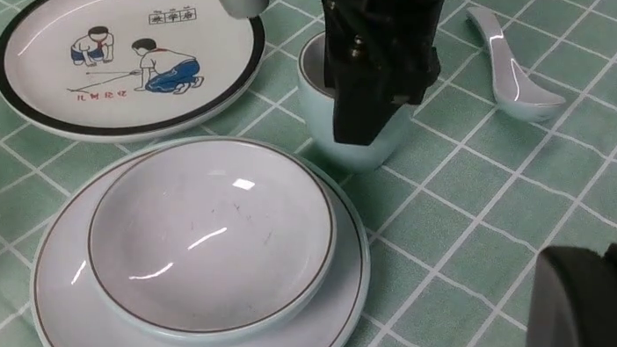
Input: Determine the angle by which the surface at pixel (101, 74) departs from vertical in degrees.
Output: Approximately 89 degrees
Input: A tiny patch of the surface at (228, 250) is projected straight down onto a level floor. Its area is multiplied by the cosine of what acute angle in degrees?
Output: Approximately 13 degrees
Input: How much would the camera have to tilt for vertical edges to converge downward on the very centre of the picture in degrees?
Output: Approximately 42 degrees
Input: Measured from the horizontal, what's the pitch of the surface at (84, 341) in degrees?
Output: Approximately 21 degrees
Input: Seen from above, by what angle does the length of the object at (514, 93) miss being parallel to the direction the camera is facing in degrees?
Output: Approximately 18 degrees
